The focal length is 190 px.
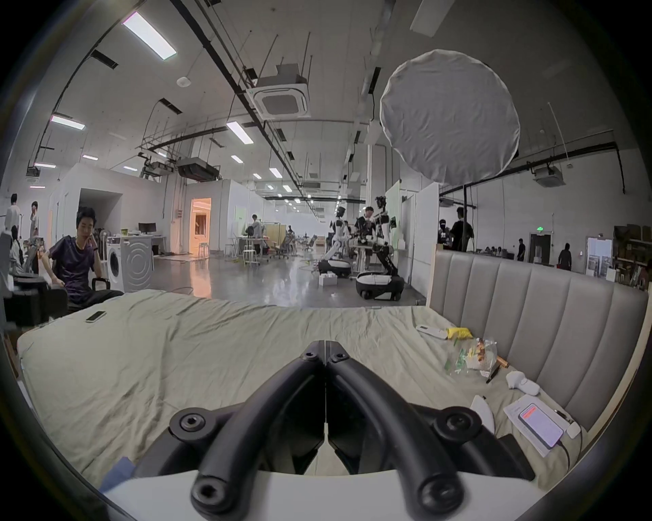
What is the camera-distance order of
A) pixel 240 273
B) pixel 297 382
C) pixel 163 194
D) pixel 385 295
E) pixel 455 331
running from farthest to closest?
pixel 163 194, pixel 240 273, pixel 385 295, pixel 455 331, pixel 297 382

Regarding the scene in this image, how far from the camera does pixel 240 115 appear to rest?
3942 mm

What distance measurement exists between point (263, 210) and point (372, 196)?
4.263 meters

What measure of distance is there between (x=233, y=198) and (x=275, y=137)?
280.9 centimetres

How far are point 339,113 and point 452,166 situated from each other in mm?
5859

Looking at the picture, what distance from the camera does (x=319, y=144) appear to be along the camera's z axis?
21.579ft

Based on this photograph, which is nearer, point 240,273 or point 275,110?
point 275,110

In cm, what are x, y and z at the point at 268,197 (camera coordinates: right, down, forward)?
(-236.2, -258.9, 734.5)

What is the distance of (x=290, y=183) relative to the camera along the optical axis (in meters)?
7.441

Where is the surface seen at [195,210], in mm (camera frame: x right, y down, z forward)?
(-5281, -2024, 6470)

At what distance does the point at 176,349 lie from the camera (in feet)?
1.581

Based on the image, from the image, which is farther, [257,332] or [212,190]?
[212,190]

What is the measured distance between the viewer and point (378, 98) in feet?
11.281

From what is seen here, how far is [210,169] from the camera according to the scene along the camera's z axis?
589.1 centimetres

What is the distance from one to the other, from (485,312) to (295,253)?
664.0 cm

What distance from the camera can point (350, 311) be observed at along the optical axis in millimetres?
1007

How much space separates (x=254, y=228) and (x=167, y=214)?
3.740 metres

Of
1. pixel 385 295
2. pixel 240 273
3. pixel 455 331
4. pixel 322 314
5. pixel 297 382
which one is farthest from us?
pixel 240 273

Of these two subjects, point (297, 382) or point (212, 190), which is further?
point (212, 190)

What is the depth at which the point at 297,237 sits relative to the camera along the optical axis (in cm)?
725.4

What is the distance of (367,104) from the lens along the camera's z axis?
12.522 ft

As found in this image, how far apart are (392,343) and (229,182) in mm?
7752

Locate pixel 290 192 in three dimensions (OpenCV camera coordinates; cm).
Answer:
(-144.4, -281.0, 747.5)
